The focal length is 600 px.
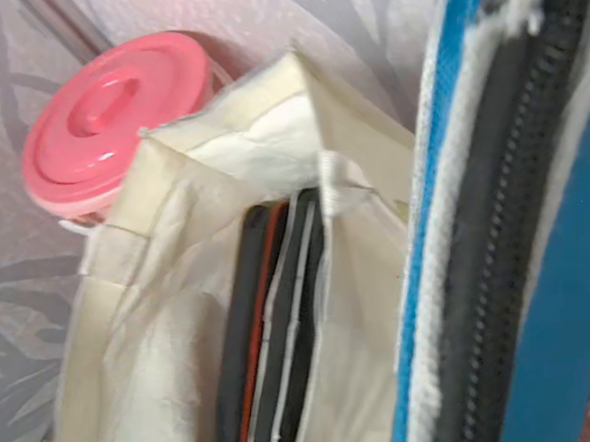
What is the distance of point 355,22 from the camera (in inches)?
22.73

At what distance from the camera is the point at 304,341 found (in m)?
0.415

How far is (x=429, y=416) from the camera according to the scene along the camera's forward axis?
0.065 meters

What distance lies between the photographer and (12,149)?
78.6 centimetres

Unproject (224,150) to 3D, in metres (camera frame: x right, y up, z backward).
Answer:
(-0.042, 0.044, -0.436)

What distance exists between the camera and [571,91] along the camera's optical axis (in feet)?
0.203

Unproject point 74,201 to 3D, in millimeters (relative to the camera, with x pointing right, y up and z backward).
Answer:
(-192, 14, -617)

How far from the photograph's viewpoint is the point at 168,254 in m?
0.494

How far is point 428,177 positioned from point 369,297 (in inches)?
9.57

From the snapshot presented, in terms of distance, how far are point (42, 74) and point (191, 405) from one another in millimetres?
483

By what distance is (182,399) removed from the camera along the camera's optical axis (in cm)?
47.1

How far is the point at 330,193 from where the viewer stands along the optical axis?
313 mm

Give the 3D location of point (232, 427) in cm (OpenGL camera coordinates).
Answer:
(-3.7, -12.8, -40.8)

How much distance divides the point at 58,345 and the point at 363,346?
2.091 ft

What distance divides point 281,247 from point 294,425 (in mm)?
135

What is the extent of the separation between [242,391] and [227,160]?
150 millimetres

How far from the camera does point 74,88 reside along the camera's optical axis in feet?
2.378
